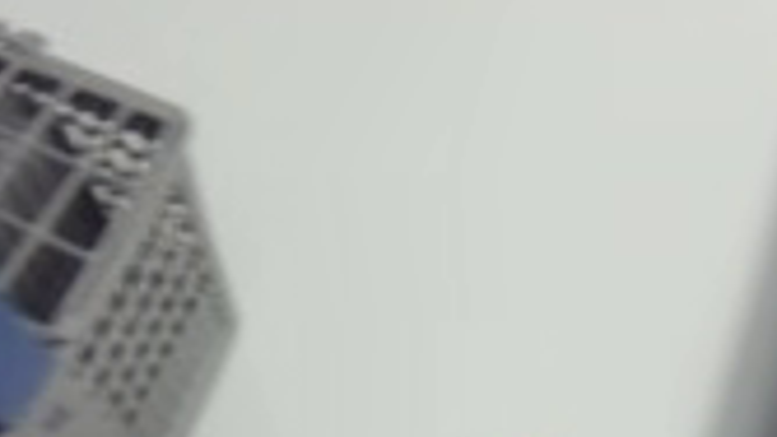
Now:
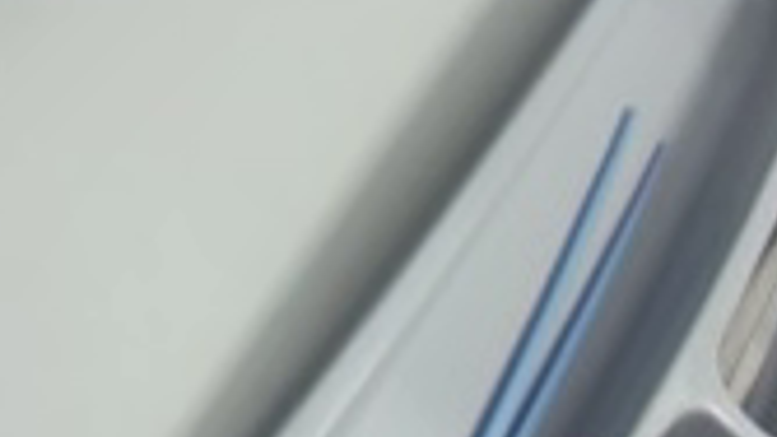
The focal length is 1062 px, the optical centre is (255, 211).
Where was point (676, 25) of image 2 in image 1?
out of view
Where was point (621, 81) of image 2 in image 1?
out of view
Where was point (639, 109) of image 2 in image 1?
out of view
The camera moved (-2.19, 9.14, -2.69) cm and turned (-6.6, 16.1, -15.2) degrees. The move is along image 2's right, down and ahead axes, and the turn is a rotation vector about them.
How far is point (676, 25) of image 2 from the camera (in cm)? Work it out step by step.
Same point in image 1: out of view, so can't triangulate
Depth by eye ≈ 41.0 cm
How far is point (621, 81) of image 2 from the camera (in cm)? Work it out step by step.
Same point in image 1: out of view, so can't triangulate
Depth by eye ≈ 39.0 cm
